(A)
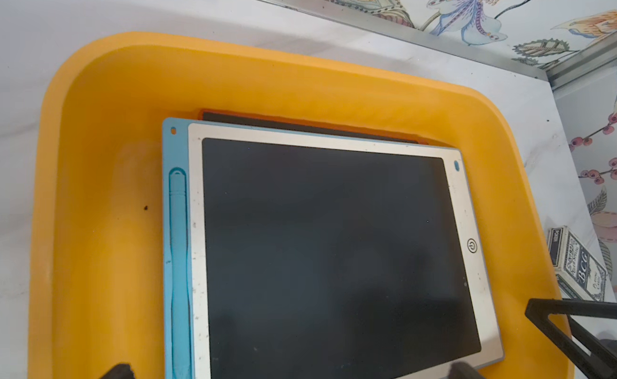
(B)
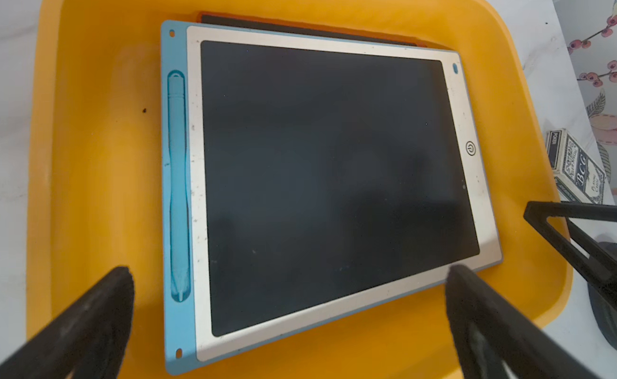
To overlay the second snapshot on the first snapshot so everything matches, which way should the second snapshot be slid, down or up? down
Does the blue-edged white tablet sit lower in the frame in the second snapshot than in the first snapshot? no
